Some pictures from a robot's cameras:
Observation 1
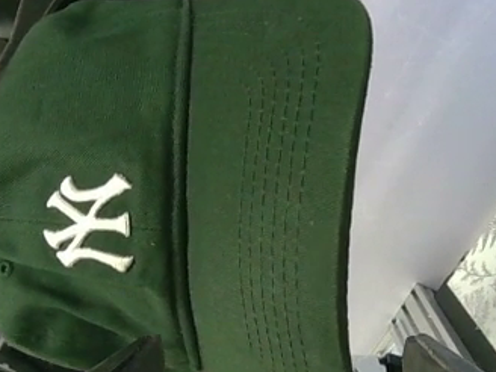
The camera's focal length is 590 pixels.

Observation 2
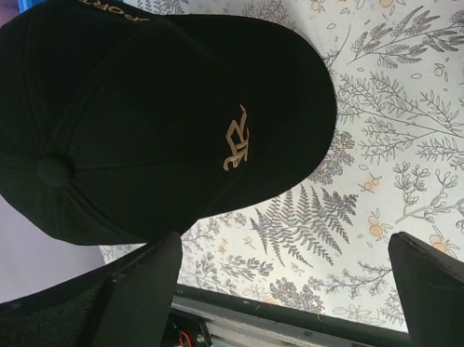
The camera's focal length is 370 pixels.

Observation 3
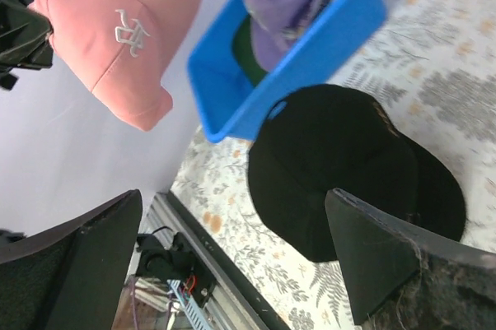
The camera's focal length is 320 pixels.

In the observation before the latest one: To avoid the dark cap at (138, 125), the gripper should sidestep right.
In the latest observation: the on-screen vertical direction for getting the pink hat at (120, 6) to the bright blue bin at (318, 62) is down
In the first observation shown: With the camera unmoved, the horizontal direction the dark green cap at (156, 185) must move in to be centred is right.
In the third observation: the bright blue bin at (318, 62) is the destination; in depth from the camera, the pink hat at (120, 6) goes farther
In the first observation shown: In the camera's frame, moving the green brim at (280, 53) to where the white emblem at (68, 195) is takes 3.0 in to the left, 1.6 in down and 1.3 in forward.
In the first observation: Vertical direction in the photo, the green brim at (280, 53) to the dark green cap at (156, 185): down.
